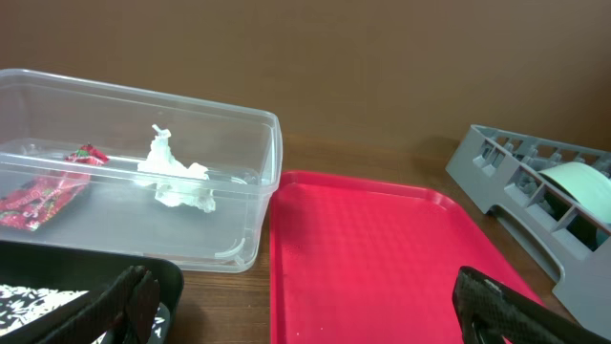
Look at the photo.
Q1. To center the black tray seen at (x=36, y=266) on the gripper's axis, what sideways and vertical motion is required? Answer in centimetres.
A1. Left by 21.0 cm and down by 9.9 cm

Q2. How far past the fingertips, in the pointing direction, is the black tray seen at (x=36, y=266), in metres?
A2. 0.112 m

